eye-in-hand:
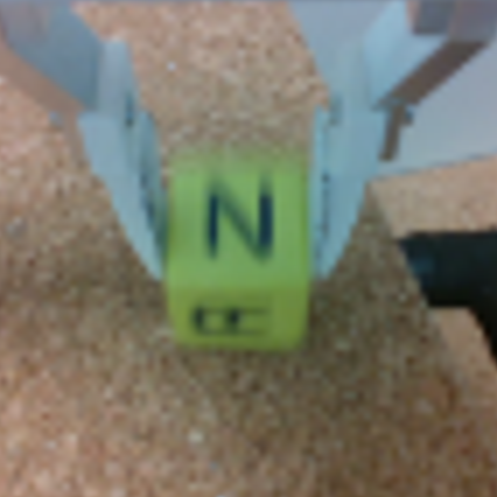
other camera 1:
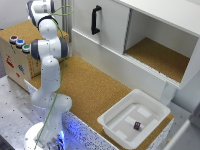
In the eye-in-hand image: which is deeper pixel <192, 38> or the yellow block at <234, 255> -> Pixel <192, 38>
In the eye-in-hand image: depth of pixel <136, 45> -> 27.3 cm
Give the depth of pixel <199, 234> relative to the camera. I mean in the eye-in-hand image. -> 18.0 cm
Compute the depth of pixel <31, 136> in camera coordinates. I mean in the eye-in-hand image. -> 24.7 cm
